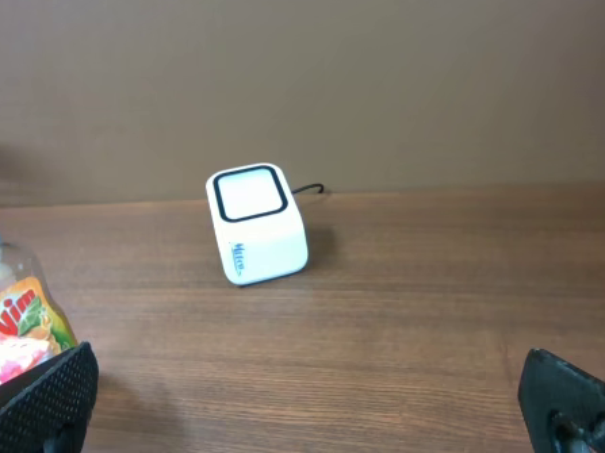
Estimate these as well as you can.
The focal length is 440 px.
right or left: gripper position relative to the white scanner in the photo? right
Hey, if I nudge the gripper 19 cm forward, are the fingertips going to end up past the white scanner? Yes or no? no
